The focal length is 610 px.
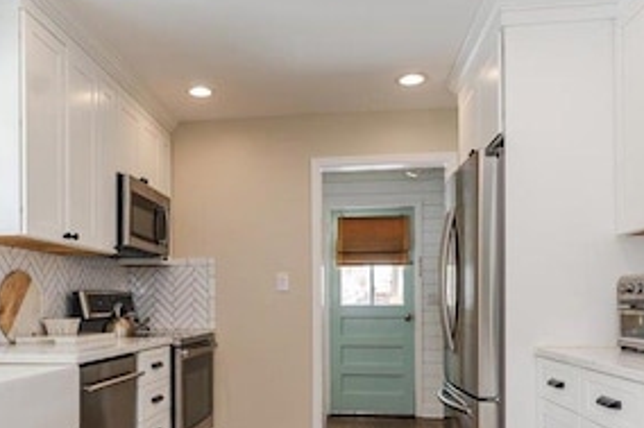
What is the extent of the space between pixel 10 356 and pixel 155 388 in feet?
3.26

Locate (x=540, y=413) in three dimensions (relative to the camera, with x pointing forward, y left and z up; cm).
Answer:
(260, -92, -87)

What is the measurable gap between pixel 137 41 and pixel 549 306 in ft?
7.88

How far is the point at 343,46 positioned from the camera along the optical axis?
11.1 ft

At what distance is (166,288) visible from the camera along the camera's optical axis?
4244 millimetres

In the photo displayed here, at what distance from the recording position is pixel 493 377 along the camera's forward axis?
8.82 feet

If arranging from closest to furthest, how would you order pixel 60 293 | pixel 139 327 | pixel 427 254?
1. pixel 60 293
2. pixel 139 327
3. pixel 427 254

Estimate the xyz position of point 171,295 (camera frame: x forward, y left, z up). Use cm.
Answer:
(424, 109, -60)

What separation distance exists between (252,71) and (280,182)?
3.02ft

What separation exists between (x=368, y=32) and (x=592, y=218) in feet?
4.59

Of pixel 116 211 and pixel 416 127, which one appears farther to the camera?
pixel 416 127

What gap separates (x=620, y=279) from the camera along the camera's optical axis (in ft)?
8.41

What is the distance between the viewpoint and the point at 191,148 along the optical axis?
4484 millimetres

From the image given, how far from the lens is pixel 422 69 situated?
3.75 meters

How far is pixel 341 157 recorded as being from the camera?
14.4ft

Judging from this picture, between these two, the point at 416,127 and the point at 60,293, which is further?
the point at 416,127

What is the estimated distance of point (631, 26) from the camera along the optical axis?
269cm

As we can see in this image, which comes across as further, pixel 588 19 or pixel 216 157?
pixel 216 157

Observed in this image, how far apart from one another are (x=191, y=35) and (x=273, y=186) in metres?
1.41

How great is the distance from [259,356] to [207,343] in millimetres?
492

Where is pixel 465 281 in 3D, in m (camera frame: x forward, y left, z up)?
(2.94, -0.66, -0.34)

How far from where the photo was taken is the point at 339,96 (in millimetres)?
4137

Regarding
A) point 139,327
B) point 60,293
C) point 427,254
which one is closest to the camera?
point 60,293
